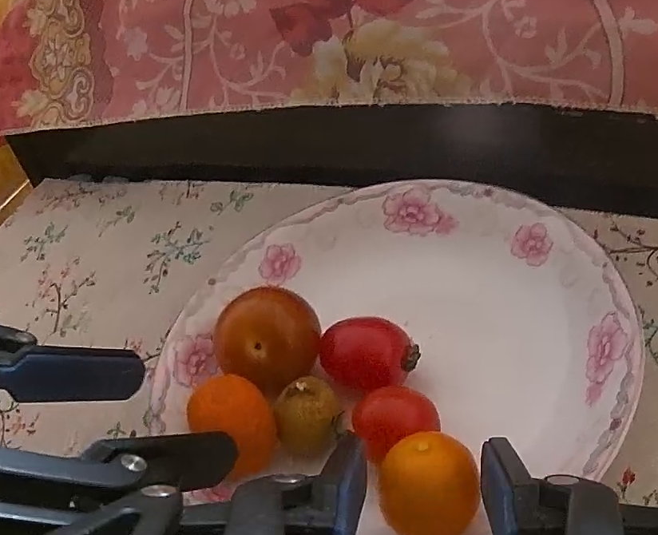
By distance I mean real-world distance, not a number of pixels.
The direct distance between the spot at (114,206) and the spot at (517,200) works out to 281 mm.
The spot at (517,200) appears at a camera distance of 239 mm.
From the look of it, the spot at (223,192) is 368 mm from the camera.
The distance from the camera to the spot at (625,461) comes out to 176 mm.
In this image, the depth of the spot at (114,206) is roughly 400 mm.
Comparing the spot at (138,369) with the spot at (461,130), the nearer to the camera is the spot at (138,369).
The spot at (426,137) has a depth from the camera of 291 mm.
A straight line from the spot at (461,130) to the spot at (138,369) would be 182 mm long.
